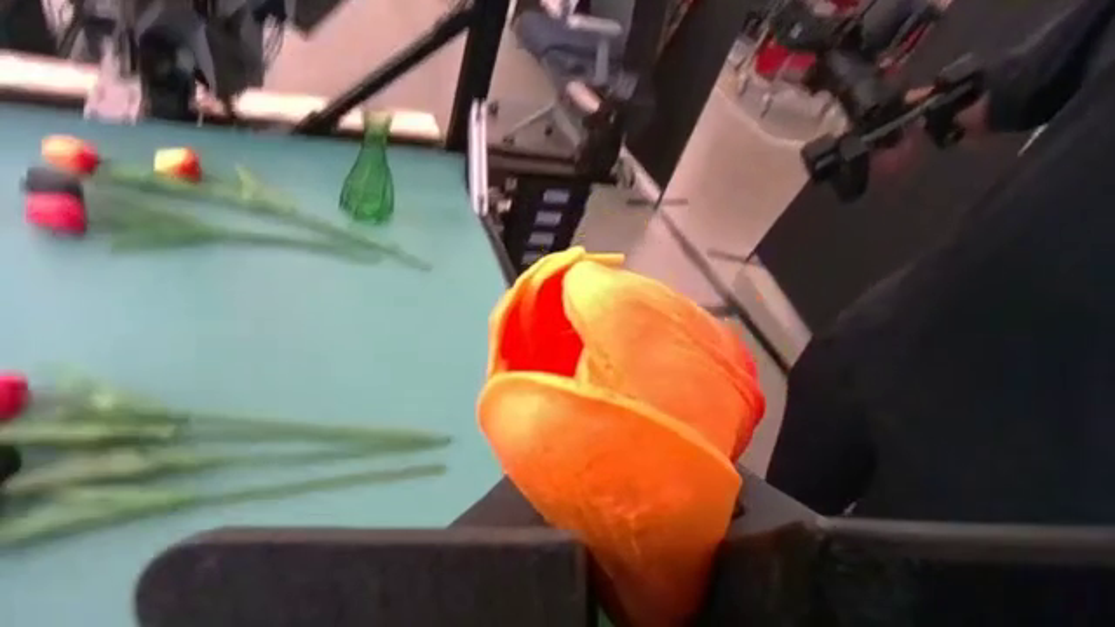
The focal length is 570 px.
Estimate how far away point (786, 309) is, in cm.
252.5
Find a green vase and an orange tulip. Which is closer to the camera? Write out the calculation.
Green vase: pixel (370, 188), depth ≈ 66.8 cm
Orange tulip: pixel (72, 155), depth ≈ 57.4 cm
Comparison: 57.4 < 66.8
Answer: orange tulip
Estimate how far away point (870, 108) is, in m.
0.598
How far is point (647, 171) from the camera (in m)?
2.999
